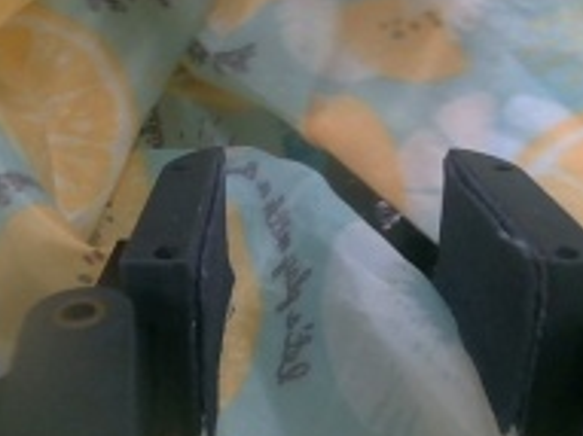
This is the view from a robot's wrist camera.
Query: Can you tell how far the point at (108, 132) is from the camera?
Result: approx. 13.6 cm
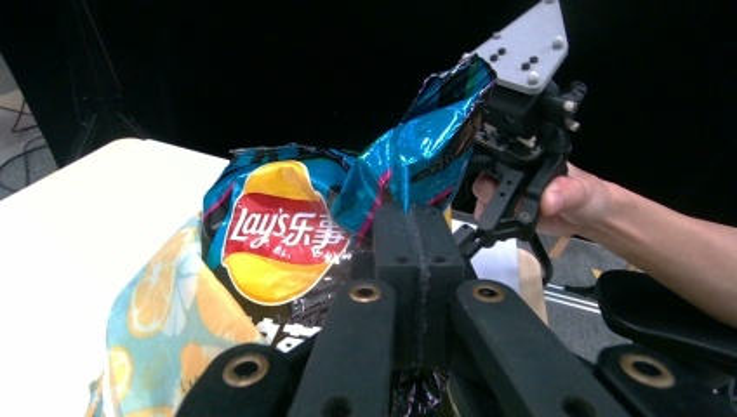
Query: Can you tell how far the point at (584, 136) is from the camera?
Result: approx. 117.7 cm
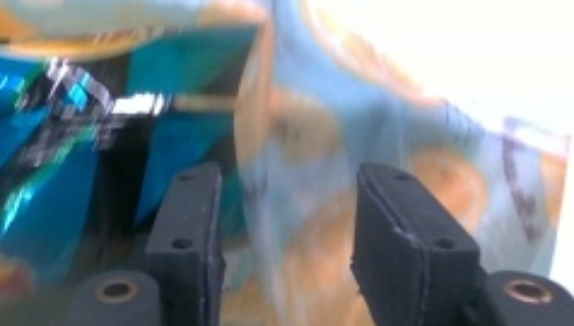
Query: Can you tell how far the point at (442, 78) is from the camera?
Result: approx. 35.8 cm
